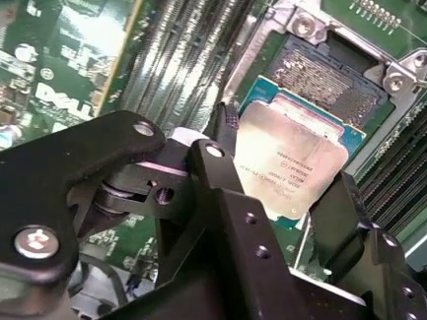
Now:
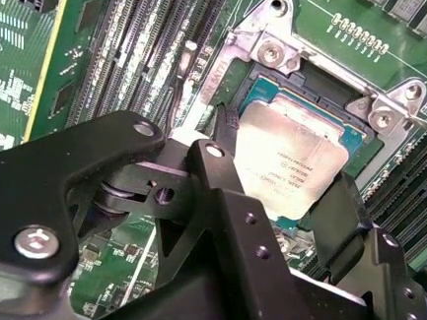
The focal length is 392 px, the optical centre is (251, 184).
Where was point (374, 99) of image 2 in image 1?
[388, 66]
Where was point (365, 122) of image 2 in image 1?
[380, 87]
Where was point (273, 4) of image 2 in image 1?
out of view
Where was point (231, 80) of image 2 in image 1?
[267, 50]
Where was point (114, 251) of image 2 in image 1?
hidden
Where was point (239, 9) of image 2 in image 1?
out of view
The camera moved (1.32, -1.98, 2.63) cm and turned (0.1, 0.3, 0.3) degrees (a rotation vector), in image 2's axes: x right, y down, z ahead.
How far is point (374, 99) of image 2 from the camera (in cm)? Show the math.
Same point in image 1: (388, 66)
Lens distortion: small
Without the rotation = (388, 66) rotated by (-0.1, -0.3, -0.3) degrees = (385, 66)
Parallax in y = 66 − 99 = -33 px
Pixels from centre = 66 − 184 = -118 px
Depth = (focal length × move down − pixels from centre × move ahead) ÷ parallax = (392 × (-1.98) − (-118) × 2.63) ÷ (-33) = (-776.16 − (-310.34)) ÷ (-33) = -465.82 ÷ (-33) = 14.1 cm
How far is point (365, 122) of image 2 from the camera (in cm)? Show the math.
Same point in image 1: (380, 87)
Lens distortion: small
Without the rotation = (380, 87) rotated by (-0.1, -0.3, -0.3) degrees = (377, 87)
Parallax in y = 87 − 122 = -35 px
Pixels from centre = 87 − 184 = -97 px
Depth = (focal length × move down − pixels from centre × move ahead) ÷ parallax = (392 × (-1.98) − (-97) × 2.63) ÷ (-35) = (-776.16 − (-255.11)) ÷ (-35) = -521.05 ÷ (-35) = 14.9 cm
